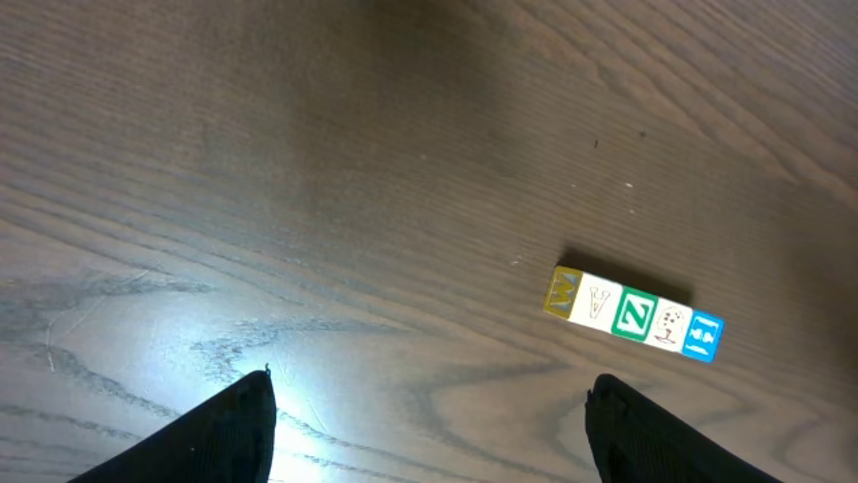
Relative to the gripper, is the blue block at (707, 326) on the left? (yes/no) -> No.
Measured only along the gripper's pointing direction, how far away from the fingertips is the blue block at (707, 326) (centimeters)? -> 15.9
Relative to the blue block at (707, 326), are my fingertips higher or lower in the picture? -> Lower.
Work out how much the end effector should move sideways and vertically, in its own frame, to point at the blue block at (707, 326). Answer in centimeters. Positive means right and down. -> [18.0, 10.1]
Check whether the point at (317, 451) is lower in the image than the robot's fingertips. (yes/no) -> Yes.
